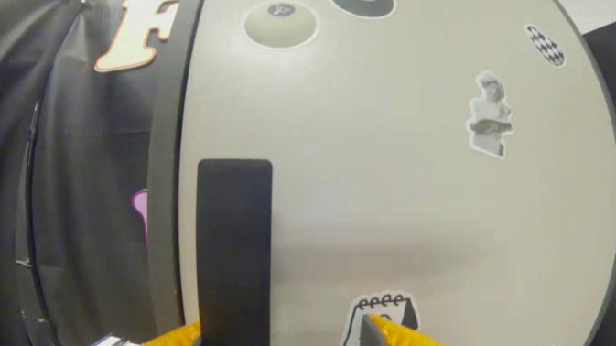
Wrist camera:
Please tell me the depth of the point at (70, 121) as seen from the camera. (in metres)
0.563

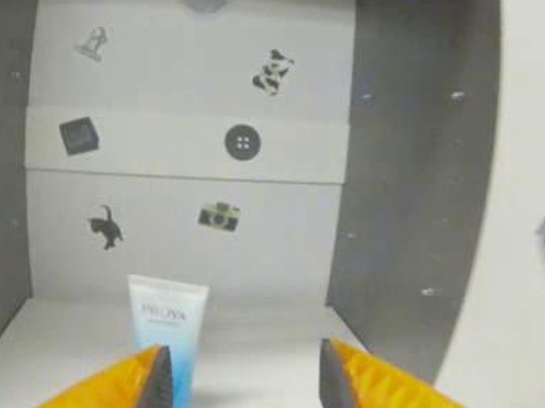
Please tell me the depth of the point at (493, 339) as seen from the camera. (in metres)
0.235

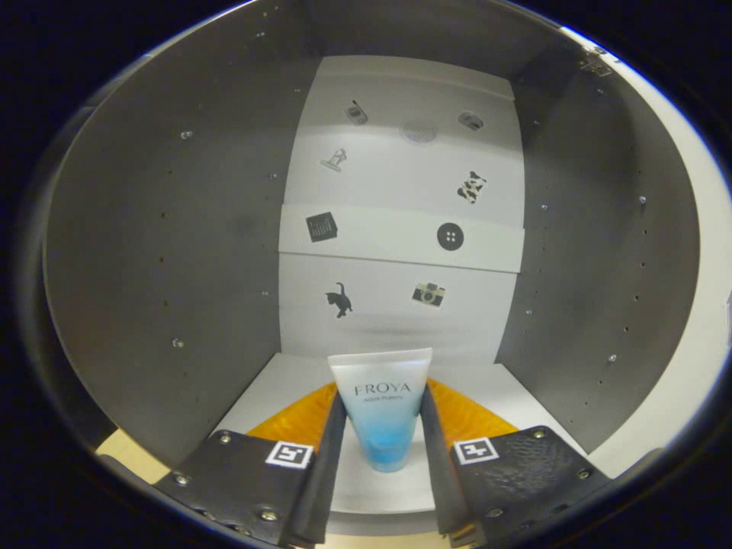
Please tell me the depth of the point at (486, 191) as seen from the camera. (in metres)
0.308

